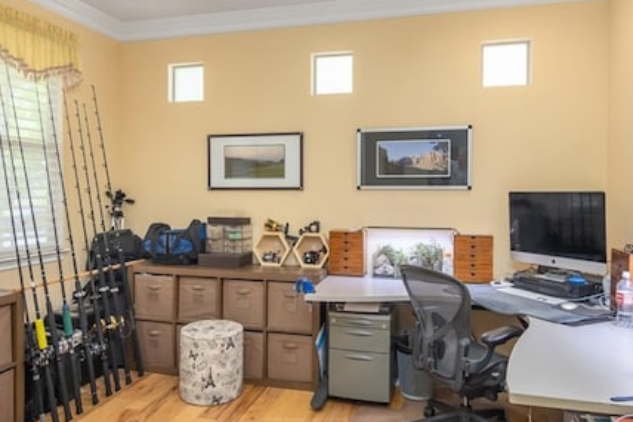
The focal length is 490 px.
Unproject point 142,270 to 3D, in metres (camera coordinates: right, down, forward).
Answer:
(-1.32, 0.45, 3.69)

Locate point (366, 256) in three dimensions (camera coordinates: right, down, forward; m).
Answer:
(0.36, 0.34, 3.69)

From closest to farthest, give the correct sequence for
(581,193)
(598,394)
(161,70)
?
1. (598,394)
2. (581,193)
3. (161,70)

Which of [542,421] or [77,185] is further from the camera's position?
[77,185]

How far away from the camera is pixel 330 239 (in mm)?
3619

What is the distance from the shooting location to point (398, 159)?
3654mm

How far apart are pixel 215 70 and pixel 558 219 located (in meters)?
2.77

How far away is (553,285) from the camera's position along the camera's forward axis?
2908 mm

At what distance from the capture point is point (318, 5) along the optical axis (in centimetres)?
369

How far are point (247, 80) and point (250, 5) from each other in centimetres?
56

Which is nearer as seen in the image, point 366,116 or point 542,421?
point 542,421

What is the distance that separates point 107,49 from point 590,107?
369cm

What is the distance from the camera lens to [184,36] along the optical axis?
4074 millimetres

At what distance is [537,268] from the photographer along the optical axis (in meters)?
3.32

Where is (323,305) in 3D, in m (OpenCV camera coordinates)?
(0.04, 0.66, 3.44)

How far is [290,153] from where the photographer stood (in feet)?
12.7

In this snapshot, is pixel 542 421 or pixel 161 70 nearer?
pixel 542 421

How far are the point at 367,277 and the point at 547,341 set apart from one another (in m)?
1.60

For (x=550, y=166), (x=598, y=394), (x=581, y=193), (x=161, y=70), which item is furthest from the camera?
(x=161, y=70)

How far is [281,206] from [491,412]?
6.70 ft

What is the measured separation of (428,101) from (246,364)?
2.31 m

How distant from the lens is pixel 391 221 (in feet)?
12.2

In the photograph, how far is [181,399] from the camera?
324 centimetres
